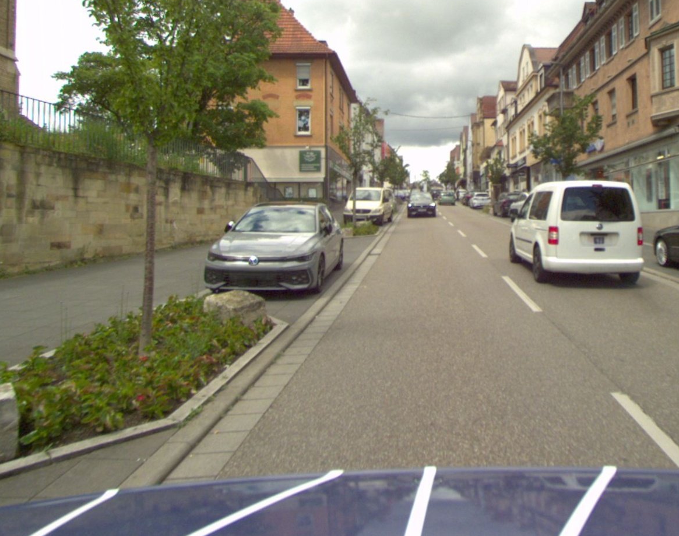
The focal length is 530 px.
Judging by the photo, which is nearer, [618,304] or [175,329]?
[175,329]

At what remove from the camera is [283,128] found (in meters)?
37.2

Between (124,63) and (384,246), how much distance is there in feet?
42.5

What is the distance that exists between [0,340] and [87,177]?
6258mm

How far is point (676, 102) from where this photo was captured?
16667 mm

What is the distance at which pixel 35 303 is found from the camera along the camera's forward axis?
9.25 m

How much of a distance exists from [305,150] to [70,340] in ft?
103

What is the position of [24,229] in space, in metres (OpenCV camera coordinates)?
(-5.72, -0.80, 11.12)

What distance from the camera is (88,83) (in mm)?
21367

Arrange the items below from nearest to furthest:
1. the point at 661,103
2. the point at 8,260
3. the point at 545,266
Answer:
the point at 545,266 → the point at 8,260 → the point at 661,103

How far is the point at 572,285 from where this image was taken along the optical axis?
7.53m

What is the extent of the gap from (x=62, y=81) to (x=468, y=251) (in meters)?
18.2

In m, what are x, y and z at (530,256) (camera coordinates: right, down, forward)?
(3.57, -0.21, 9.38)

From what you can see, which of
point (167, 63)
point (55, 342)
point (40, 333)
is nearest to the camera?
point (167, 63)

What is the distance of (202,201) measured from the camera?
55.3 feet

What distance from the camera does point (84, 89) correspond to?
70.8ft

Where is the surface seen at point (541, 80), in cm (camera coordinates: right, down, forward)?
(1551, -1421, 3716)

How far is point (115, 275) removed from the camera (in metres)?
12.0

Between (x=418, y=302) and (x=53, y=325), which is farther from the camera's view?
(x=418, y=302)

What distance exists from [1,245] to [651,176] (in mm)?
21602

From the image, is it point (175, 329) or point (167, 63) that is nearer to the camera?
point (167, 63)

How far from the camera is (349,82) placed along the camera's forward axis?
4295 centimetres

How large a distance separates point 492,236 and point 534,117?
83.0 feet
